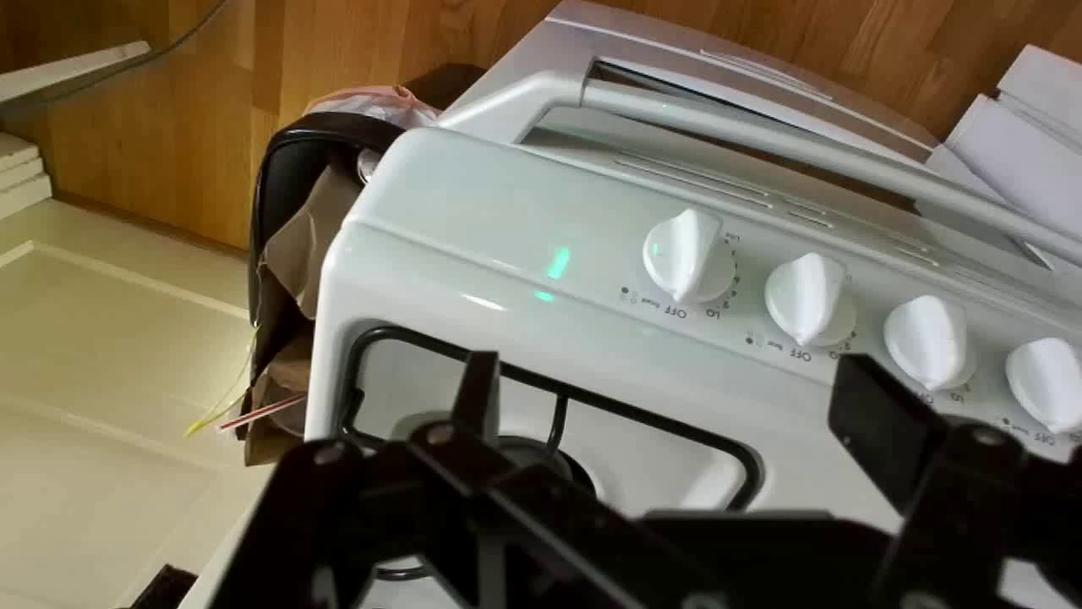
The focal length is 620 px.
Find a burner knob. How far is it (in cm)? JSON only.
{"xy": [930, 348], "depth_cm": 32.0}
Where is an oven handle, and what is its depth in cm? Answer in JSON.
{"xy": [497, 119], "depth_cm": 37.3}
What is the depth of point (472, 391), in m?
0.13
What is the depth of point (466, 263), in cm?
31.5
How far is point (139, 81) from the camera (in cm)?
156.3
